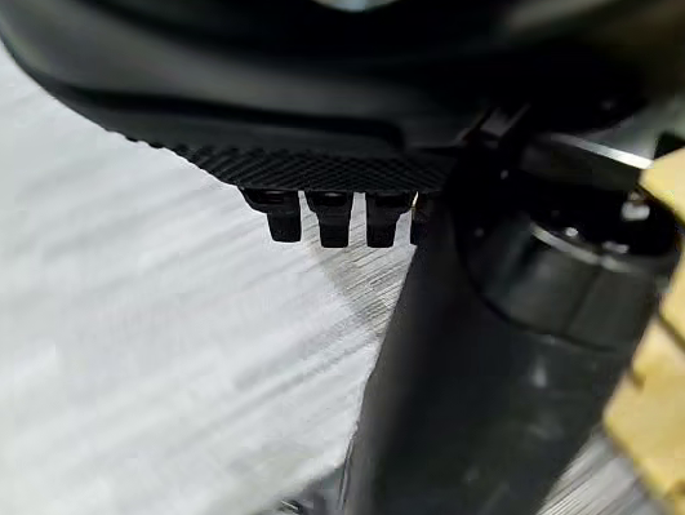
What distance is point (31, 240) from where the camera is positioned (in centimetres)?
82.6

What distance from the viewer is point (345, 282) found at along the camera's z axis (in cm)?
71.5

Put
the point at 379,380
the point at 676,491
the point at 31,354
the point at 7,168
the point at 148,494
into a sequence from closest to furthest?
the point at 379,380, the point at 676,491, the point at 148,494, the point at 31,354, the point at 7,168

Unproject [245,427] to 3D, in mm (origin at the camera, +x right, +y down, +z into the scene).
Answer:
(-147, 260, 587)

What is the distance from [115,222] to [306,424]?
1.900 feet

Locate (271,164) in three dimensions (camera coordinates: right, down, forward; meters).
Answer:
(-0.013, -0.017, 0.076)

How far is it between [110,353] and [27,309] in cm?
20.0

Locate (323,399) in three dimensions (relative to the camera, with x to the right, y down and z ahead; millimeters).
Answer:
(-30, 224, 601)

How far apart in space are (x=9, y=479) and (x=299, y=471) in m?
0.433

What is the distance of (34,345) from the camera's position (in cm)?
69.0

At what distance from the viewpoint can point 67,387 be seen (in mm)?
644

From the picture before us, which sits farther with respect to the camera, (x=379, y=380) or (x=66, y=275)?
(x=66, y=275)

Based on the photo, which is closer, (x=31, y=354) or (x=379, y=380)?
(x=379, y=380)

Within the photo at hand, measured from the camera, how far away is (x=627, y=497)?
0.507 meters

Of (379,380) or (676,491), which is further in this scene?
(676,491)

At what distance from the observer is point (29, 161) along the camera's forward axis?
0.965 meters

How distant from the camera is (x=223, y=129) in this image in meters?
0.059

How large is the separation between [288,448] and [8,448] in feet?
1.416

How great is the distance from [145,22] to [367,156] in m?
0.032

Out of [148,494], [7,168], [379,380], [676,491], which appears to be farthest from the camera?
[7,168]

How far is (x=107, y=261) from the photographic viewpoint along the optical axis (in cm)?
77.8

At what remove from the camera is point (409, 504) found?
0.073 meters

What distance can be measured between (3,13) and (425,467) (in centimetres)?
8.8
